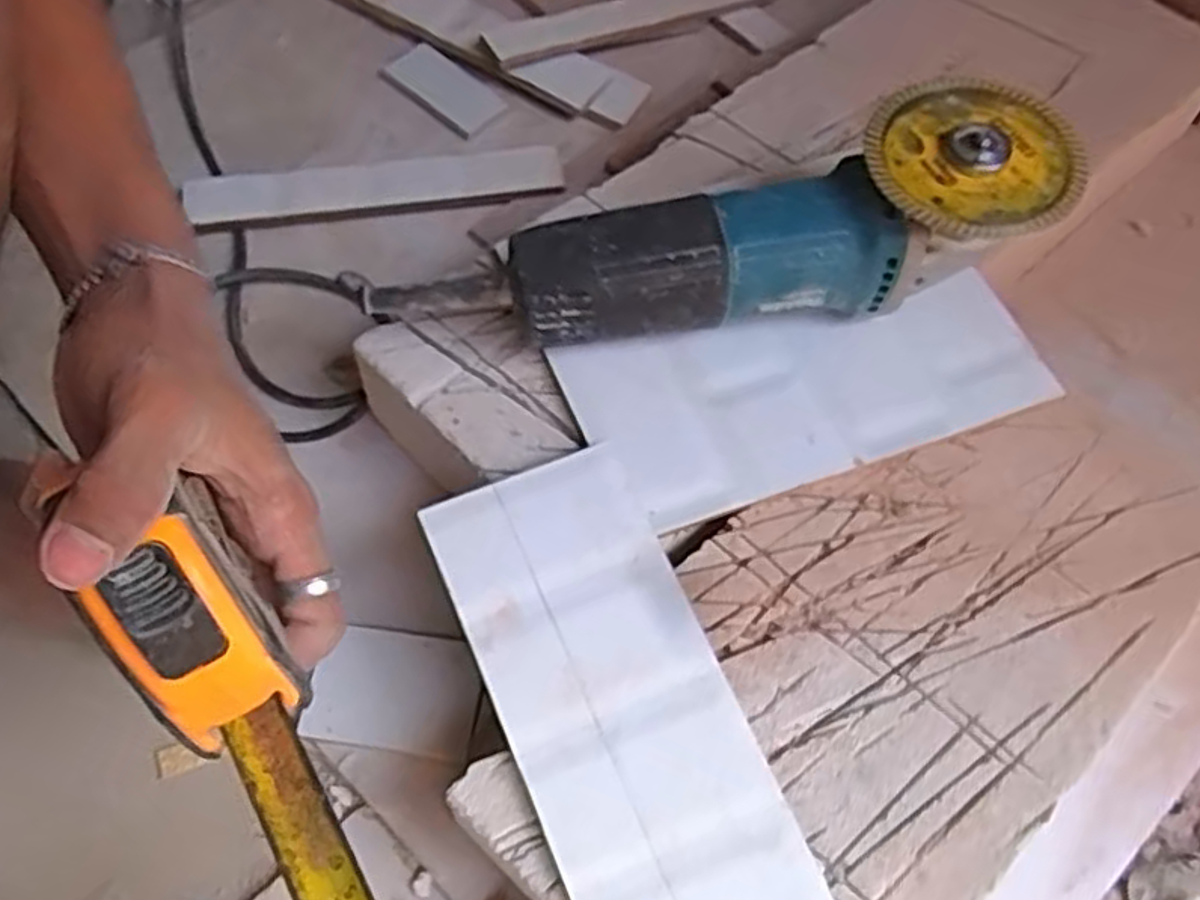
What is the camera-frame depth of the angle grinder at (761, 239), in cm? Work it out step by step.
Edge pixels: (526, 334), (1072, 137)
True size across the view ≈ 28.8 cm
Size in the image = √((1072 − 526)² + (334 − 137)²) = 580 px
Focal length ≈ 910 px
Distance = focal length × true size / size in the image = 910 × 28.8 / 580 = 45.2 cm
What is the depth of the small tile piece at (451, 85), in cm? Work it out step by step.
Edge pixels: (401, 54), (491, 122)
True size across the view ≈ 8.2 cm
Size in the image = √((491 − 401)² + (122 − 54)²) = 113 px
Distance = focal length × true size / size in the image = 910 × 8.2 / 113 = 66.0 cm
